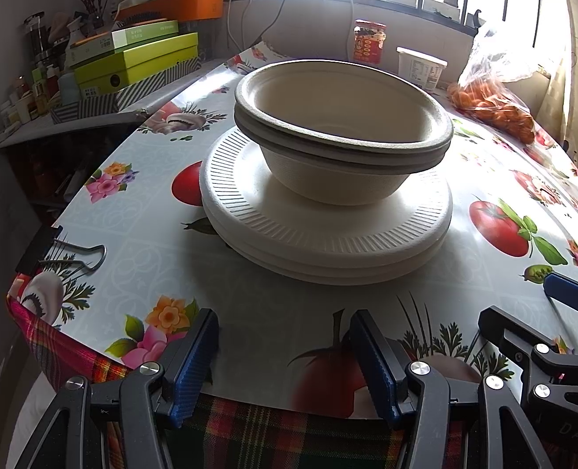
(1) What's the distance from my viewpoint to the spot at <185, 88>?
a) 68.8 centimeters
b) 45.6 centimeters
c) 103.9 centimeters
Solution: b
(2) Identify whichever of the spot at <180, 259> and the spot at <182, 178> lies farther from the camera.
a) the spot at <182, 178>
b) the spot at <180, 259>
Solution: a
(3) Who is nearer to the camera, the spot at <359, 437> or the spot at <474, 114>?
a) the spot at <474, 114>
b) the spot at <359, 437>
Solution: b
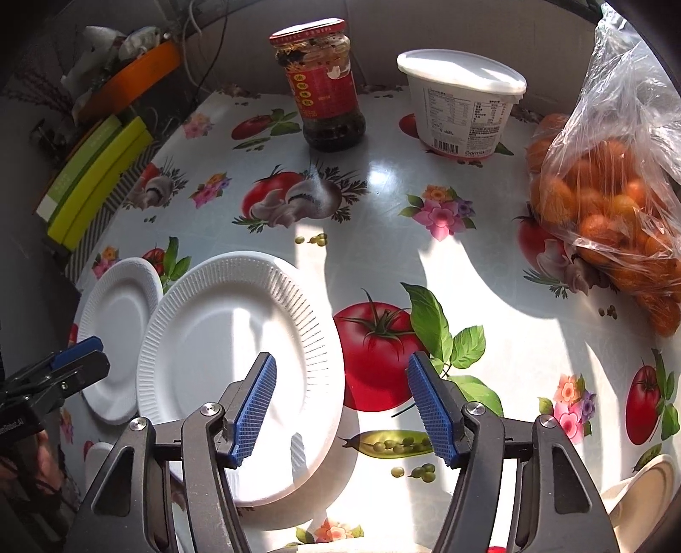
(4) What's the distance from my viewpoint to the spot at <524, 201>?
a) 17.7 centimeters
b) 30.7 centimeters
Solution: a
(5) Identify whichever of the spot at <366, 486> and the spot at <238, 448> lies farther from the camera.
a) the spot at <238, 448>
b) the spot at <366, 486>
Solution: b
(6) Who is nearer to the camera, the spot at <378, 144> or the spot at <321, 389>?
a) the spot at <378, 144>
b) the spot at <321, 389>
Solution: b
